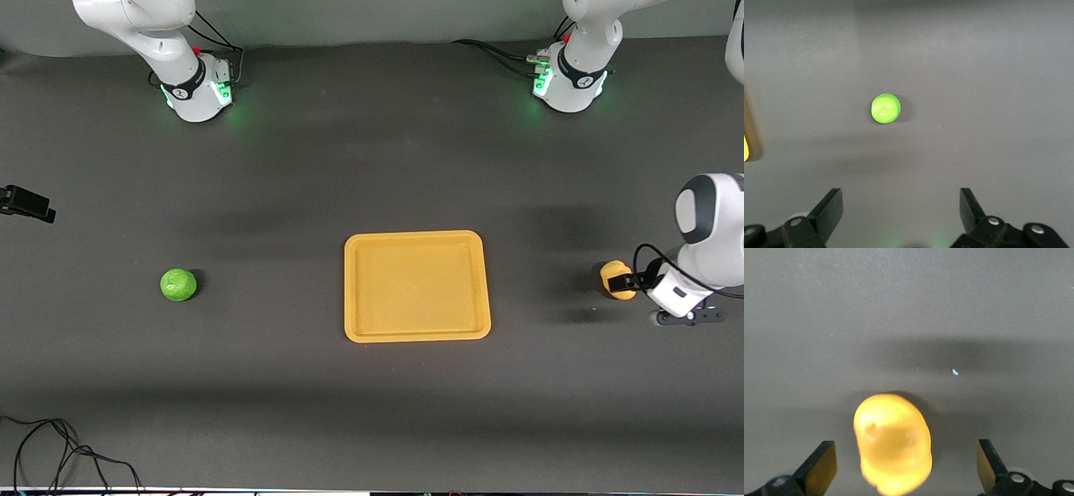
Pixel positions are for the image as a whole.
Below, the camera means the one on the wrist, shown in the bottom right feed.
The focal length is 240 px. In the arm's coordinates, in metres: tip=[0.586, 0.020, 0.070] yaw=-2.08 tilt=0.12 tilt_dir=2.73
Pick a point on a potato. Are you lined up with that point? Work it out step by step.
Potato: pixel (892, 445)
Where the gripper would land: (909, 427)
Gap right in the picture ~ -0.016 m
Gap up in the picture ~ -0.013 m
Picture right, in the arm's axes = (cos(yaw), sin(yaw)) = (cos(-2.08), sin(-2.08)) = (-0.487, -0.873)
Picture up, in the arm's axes = (-sin(yaw), cos(yaw)) = (0.873, -0.487)
Move = gap right * picture right + gap up * picture up = -0.016 * (-0.487, -0.873) + (-0.013) * (0.873, -0.487) = (-0.004, 0.020) m
Target = tip + move = (0.586, 0.020) + (-0.004, 0.020) = (0.582, 0.040) m
Distance to move = sqrt((-0.004)**2 + 0.020**2) = 0.02040 m
Lined up (within 0.02 m)? 0.02040 >= 0.02, so no
